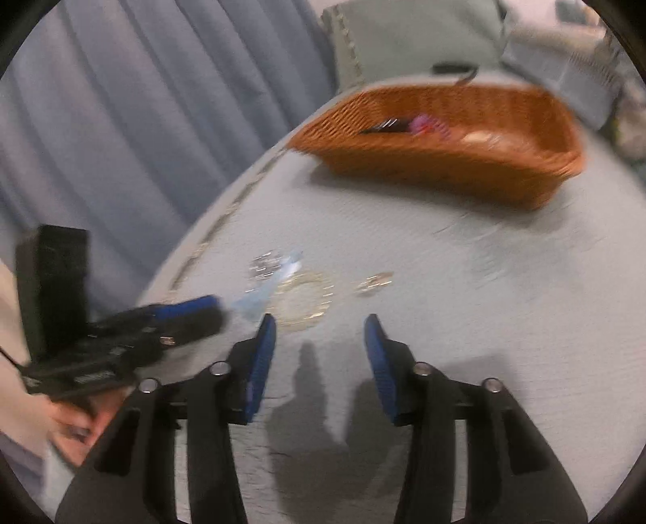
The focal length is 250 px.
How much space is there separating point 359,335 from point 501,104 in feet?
0.973

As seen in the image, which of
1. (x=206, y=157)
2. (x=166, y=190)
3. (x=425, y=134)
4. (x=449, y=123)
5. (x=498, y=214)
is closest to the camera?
(x=498, y=214)

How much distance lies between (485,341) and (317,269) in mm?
133

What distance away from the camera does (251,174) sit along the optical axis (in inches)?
18.45

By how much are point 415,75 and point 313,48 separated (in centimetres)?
49.2

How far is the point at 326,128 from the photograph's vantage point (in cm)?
27.9

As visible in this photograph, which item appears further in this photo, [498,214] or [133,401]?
[498,214]

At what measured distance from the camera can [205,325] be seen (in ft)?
0.454

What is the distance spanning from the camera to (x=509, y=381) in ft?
0.288

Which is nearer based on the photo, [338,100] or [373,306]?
[373,306]

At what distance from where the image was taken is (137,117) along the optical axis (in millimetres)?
355

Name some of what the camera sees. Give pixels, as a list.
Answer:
- bracelet (305, 300)

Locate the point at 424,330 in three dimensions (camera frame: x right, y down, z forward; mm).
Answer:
(58, 39, 129)

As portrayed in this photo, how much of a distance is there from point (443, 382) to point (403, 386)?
0.55 inches

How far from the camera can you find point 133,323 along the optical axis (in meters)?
0.152

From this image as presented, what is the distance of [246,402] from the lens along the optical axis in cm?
6.7

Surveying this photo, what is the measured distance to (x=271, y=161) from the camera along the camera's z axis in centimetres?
44.3

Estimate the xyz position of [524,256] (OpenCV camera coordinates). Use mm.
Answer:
(134, -3, 125)
